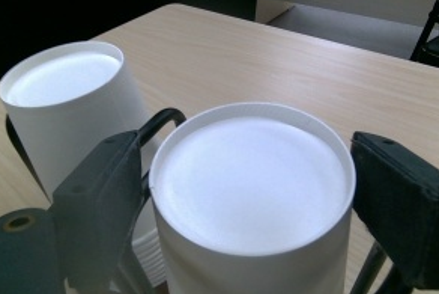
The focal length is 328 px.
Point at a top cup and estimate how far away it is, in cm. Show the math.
Position in the image: (253, 193)
Edge pixels: (153, 208), (351, 208)
Size in pixels = 351 - 153 = 198 px
True size ~ 4.6 cm
Distance from the camera = focal length * true size / size in pixels = 328 * 4.6 / 198 = 7.6 cm
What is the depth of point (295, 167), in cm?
8.8
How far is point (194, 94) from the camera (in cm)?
38.9
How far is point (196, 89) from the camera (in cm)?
39.7
